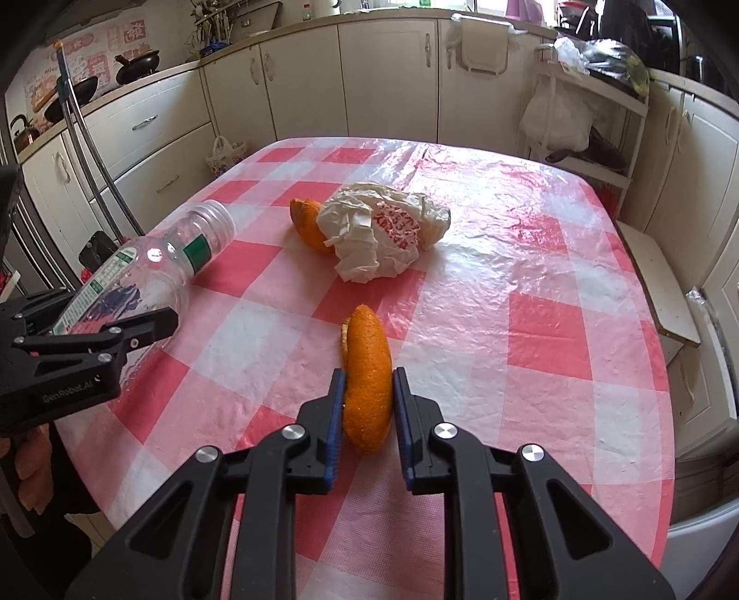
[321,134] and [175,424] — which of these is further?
[321,134]

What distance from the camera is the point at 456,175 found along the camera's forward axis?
10.67 inches

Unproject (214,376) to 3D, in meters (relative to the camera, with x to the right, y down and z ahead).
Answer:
(-0.084, 0.036, 0.134)

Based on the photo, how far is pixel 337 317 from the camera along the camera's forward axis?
0.515 feet

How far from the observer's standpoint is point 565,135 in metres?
0.540

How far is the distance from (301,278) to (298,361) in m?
0.063

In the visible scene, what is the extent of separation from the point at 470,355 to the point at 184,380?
6.14 inches

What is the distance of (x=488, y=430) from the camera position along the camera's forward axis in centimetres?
10.9

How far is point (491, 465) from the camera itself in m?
0.068

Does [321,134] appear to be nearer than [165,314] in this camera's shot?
No

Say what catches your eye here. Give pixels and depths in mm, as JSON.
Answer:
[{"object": "table", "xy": [531, 286], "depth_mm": 163}, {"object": "orange peel", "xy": [367, 369], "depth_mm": 112}]

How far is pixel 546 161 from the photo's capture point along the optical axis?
2.078ft

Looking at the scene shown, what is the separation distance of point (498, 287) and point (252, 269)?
16.7 cm

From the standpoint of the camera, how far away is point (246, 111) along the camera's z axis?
3.276 ft

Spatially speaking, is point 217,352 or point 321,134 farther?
point 321,134

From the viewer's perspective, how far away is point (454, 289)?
6.52 inches

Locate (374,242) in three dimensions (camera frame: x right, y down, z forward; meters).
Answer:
(0.003, -0.037, 0.153)
